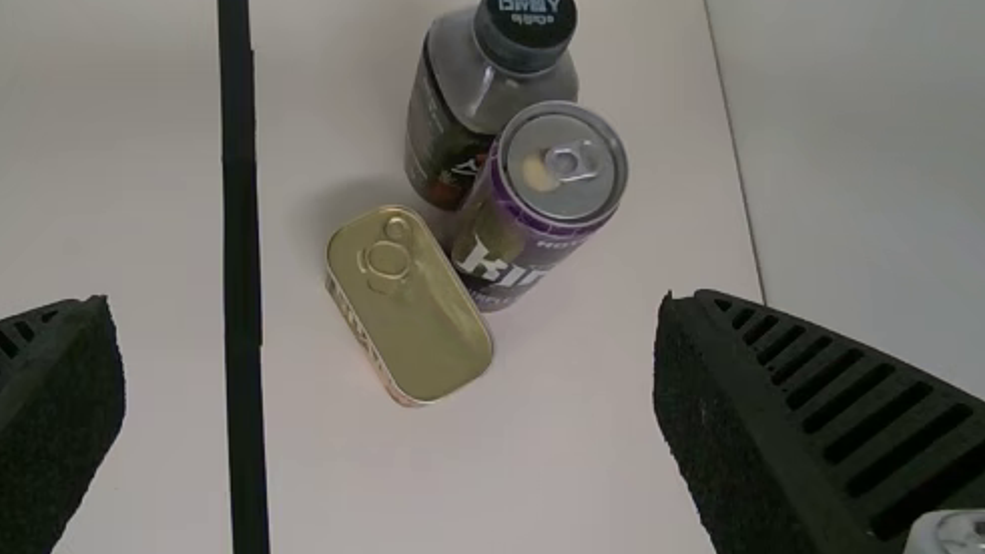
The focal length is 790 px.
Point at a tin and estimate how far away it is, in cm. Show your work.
Position in the image: (408, 308)
Opposite edges: (355, 220), (456, 389)
Apparent size = √((456 - 355)² + (389 - 220)²) = 197 px
Physical size ≈ 9.9 cm
Depth = focal length · physical size / apparent size = 790 · 9.9 / 197 = 39.7 cm
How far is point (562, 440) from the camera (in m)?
0.44
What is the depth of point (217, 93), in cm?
46.0
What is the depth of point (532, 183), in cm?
31.6
